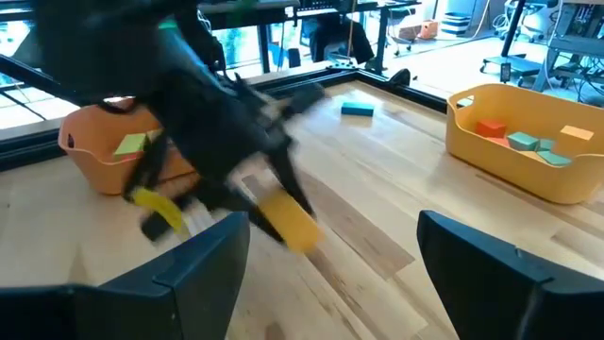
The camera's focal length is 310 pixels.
To be level with the orange bin at <90, 155>, the gripper must still advance 23.4 centimeters.
The lateral move that lines the hand up with the block at <287, 219> is 2.9 centimeters to the left.
Projected onto the approach axis, the distance from the fingertips to the block at <287, 219> comes to 13.6 centimeters.
Centering the tool tip on the orange bin at <90, 155> calls for a sideways translation of 25.9 centimeters to the left.
